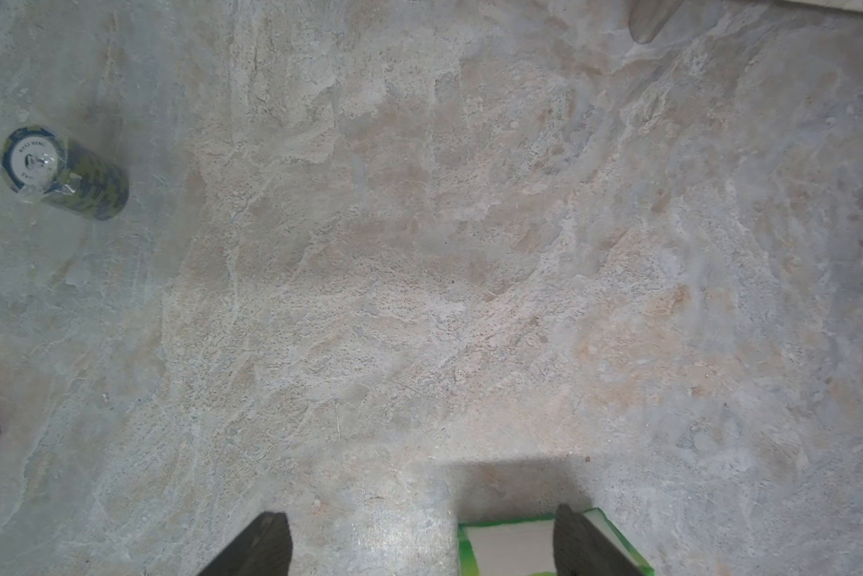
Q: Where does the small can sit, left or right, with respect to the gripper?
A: Confirmed: left.
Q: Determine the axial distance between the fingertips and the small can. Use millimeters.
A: 156 millimetres in the pointing direction.
